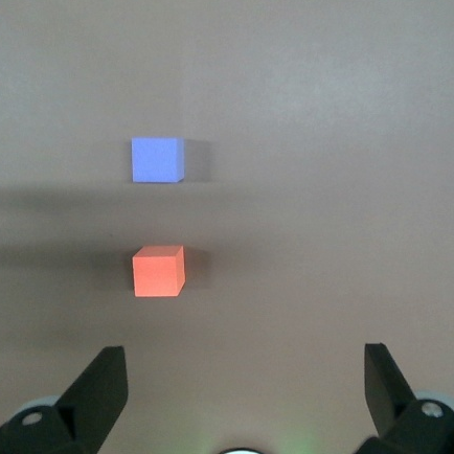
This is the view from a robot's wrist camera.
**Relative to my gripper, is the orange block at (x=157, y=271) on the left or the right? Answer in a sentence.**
The side of the gripper that the orange block at (x=157, y=271) is on is the left.

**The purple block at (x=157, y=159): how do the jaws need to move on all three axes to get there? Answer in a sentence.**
Measured from the fingertips in the gripper frame, the purple block at (x=157, y=159) lies 0.144 m left, 0.075 m up and 0.405 m forward.

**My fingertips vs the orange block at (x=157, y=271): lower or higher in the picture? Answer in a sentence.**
In the picture, the fingertips appear lower than the orange block at (x=157, y=271).

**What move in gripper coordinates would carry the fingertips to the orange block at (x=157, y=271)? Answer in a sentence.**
In the end effector's own frame, reaching the orange block at (x=157, y=271) takes a move of 0.150 m left, 0.083 m down and 0.409 m forward.

